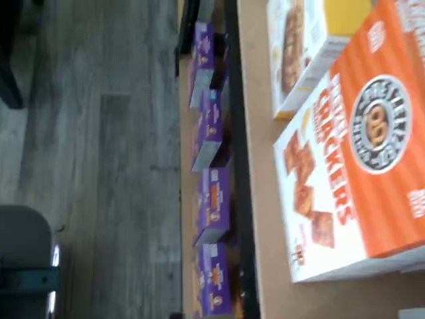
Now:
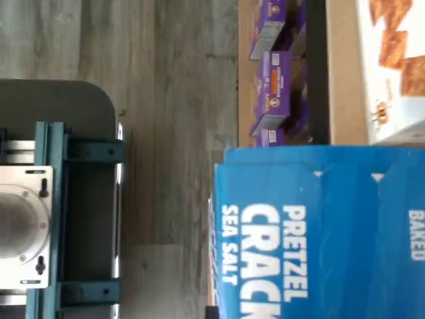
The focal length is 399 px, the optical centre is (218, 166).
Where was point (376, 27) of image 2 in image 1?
[290, 176]
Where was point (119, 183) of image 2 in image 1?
[51, 311]
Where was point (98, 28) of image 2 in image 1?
[42, 144]
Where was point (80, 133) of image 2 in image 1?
[12, 258]
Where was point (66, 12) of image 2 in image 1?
[9, 129]
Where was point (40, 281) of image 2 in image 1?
out of view
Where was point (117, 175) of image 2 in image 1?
[49, 302]
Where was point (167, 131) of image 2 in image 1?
[108, 245]
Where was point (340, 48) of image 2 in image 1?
[261, 190]
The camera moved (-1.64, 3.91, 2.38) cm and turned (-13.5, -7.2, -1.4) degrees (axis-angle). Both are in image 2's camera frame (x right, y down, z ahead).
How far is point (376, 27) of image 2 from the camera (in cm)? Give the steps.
Same point in image 1: (290, 176)
Lens distortion: small
Without the rotation = (290, 176) rotated by (13.5, 7.2, 1.4) degrees = (347, 82)
Disparity in y = 82 - 27 = 55 px
Pixels from centre = 82 - 166 = -84 px
Depth = (focal length × move down - pixels from centre × move ahead) / disparity = (399 × 3.91 - (-84) × 2.38) / 55 = (1560.09 - (-199.92)) / 55 = 1760.01 / 55 = 32.0 cm
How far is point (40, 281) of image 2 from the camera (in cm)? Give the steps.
Same point in image 1: out of view, so can't triangulate
Estimated depth ≈ 60.2 cm
